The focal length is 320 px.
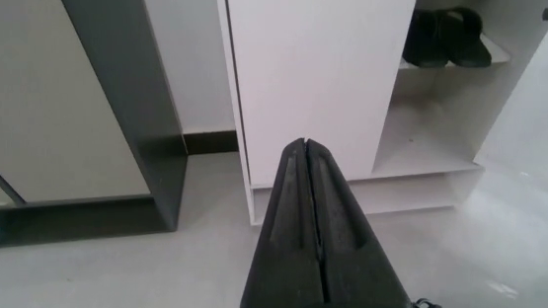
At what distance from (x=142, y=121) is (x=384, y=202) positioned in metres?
0.571

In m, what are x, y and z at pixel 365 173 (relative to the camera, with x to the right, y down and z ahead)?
(0.194, 0.041, 0.677)

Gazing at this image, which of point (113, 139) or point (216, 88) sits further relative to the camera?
point (216, 88)

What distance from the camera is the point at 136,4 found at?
64.3cm

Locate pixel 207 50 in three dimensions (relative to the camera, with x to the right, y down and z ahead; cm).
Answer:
(-15.5, -24.2, 76.8)

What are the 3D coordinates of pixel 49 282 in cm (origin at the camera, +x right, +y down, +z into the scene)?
(-48.0, 27.7, 68.7)

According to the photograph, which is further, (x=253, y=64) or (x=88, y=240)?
(x=88, y=240)

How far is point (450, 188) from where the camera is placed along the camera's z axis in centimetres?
78.8

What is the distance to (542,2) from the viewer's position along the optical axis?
0.512 metres

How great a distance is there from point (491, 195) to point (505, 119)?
29.6 cm

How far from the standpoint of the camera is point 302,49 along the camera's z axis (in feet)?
1.587

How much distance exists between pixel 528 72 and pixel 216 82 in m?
0.644

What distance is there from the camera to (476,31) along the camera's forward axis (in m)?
0.615

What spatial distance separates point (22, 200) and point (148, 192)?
24.6 cm

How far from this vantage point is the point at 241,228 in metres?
0.770

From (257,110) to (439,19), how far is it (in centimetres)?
41.3

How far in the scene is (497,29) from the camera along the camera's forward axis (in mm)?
615

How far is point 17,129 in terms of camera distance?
0.532 m

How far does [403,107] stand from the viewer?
32.84 inches

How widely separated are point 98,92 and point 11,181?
284mm

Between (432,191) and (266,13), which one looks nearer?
(266,13)
